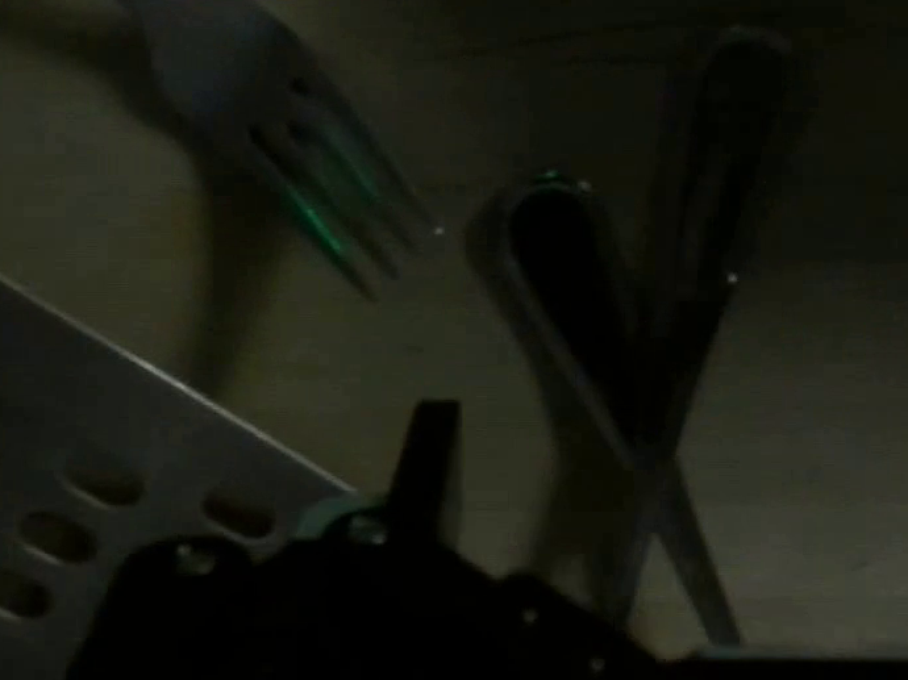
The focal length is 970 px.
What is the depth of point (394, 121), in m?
0.185
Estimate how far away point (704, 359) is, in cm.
20.0
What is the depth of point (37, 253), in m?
0.192
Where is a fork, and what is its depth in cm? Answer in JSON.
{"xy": [245, 84], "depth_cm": 18.0}
